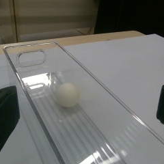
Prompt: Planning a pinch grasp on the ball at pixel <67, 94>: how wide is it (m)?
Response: Probably around 0.037 m.

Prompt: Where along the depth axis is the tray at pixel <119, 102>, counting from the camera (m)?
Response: The depth is 0.181 m.

